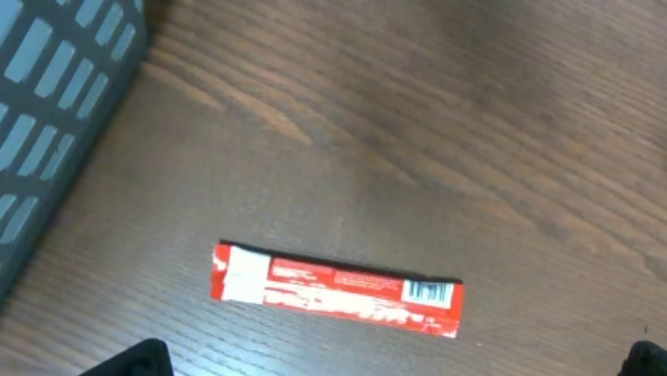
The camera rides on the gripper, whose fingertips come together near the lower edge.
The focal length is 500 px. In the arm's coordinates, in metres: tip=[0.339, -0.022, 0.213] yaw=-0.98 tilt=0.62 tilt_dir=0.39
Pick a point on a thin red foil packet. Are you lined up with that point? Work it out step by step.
Thin red foil packet: pixel (333, 289)
Where the gripper would land if lowered straight down: (339, 299)
Offset right in the picture ≈ -0.004 m
Offset up in the picture ≈ 0.007 m
Picture right, in the arm's axes = (cos(yaw), sin(yaw)) = (cos(-0.98), sin(-0.98)) = (0.557, -0.830)
Picture up, in the arm's axes = (-sin(yaw), cos(yaw)) = (0.830, 0.557)
Move = offset right × picture right + offset up × picture up = -0.004 × (0.557, -0.830) + 0.007 × (0.830, 0.557) = (0.004, 0.007) m
Target = tip + move = (0.339, -0.022) + (0.004, 0.007) = (0.343, -0.015) m
Distance to move = √(0.004² + 0.007²) = 0.008 m
Lined up (within 0.02 m)? 0.008 < 0.02, so yes
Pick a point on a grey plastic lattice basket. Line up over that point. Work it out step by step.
Grey plastic lattice basket: pixel (25, 23)
Where the gripper would land if lowered straight down: (339, 299)
Offset right in the picture ≈ -0.132 m
Offset up in the picture ≈ 0.114 m
Picture right, in the arm's axes = (cos(yaw), sin(yaw)) = (cos(-0.98), sin(-0.98)) = (0.557, -0.830)
Picture up, in the arm's axes = (-sin(yaw), cos(yaw)) = (0.830, 0.557)
Move = offset right × picture right + offset up × picture up = -0.132 × (0.557, -0.830) + 0.114 × (0.830, 0.557) = (0.021, 0.173) m
Target = tip + move = (0.339, -0.022) + (0.021, 0.173) = (0.360, 0.151) m
Distance to move = √(0.021² + 0.173²) = 0.174 m
Lined up before moving (within 0.02 m)? 0.174 ≥ 0.02, so no
